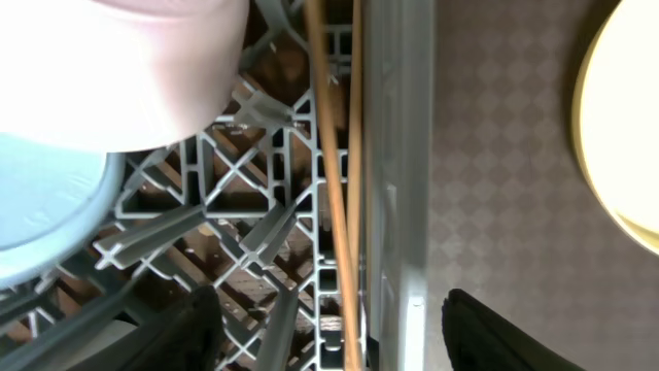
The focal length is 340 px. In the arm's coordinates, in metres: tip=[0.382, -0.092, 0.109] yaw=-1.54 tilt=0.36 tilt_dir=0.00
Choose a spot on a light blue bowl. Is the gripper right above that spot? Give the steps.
Light blue bowl: pixel (60, 183)
Spot straight below the gripper: (328, 231)
Offset right in the image ≈ -0.105 m
Offset up in the image ≈ 0.030 m
Image right, in the arm's axes = (cos(yaw), sin(yaw)) = (cos(-1.54), sin(-1.54)) = (0.031, -1.000)
Image up, in the arm's axes = (-sin(yaw), cos(yaw)) = (1.000, 0.031)
Move = offset right × image right + offset up × image up = -0.105 × (0.031, -1.000) + 0.030 × (1.000, 0.031) = (0.027, 0.106) m
Goal = tip + move = (0.382, -0.092) + (0.027, 0.106) = (0.409, 0.014) m
Length of the move = √(0.027² + 0.106²) = 0.109 m
Lined up (within 0.02 m)? 0.109 ≥ 0.02, so no
